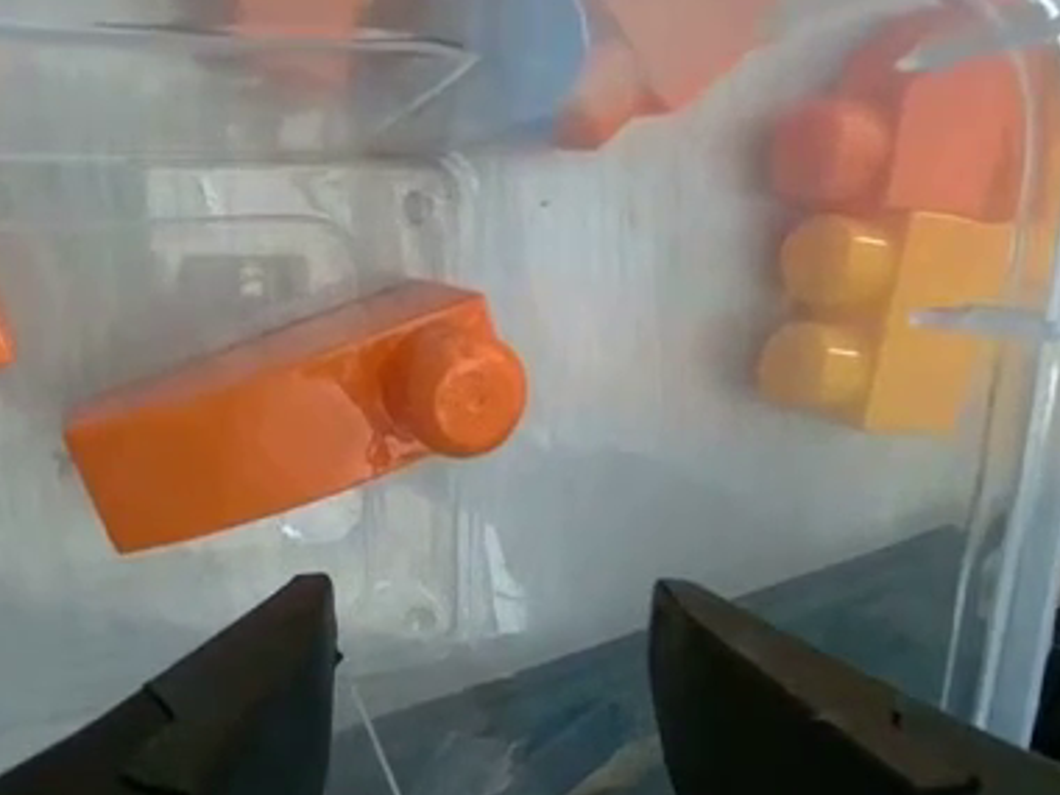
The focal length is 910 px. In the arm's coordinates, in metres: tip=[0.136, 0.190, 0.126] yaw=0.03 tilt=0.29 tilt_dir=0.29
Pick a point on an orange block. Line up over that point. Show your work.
Orange block: pixel (383, 383)
Going straight down, the gripper lands at: (345, 437)
Offset right in the picture ≈ 0.008 m
Offset up in the picture ≈ 0.011 m
Picture right, in the arm's axes = (cos(yaw), sin(yaw)) = (cos(0.03), sin(0.03)) = (1.000, 0.030)
Picture up, in the arm's axes = (-sin(yaw), cos(yaw)) = (-0.030, 1.000)
Move = offset right × picture right + offset up × picture up = 0.008 × (1.000, 0.030) + 0.011 × (-0.030, 1.000) = (0.008, 0.011) m
New position = tip + move = (0.136, 0.190) + (0.008, 0.011) = (0.144, 0.201) m
Distance to move = √(0.008² + 0.011²) = 0.014 m
Lined up to begin with (within 0.02 m)? 0.014 < 0.02, so yes
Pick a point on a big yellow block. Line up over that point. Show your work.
Big yellow block: pixel (854, 366)
Going straight down, the gripper lands at: (345, 437)
Offset right in the picture ≈ 0.157 m
Offset up in the picture ≈ 0.002 m
Picture right, in the arm's axes = (cos(yaw), sin(yaw)) = (cos(0.03), sin(0.03)) = (1.000, 0.030)
Picture up, in the arm's axes = (-sin(yaw), cos(yaw)) = (-0.030, 1.000)
Move = offset right × picture right + offset up × picture up = 0.157 × (1.000, 0.030) + 0.002 × (-0.030, 1.000) = (0.157, 0.007) m
New position = tip + move = (0.136, 0.190) + (0.157, 0.007) = (0.293, 0.197) m
Distance to move = √(0.157² + 0.007²) = 0.157 m
Lined up to begin with (within 0.02 m)? 0.157 ≥ 0.02, so no
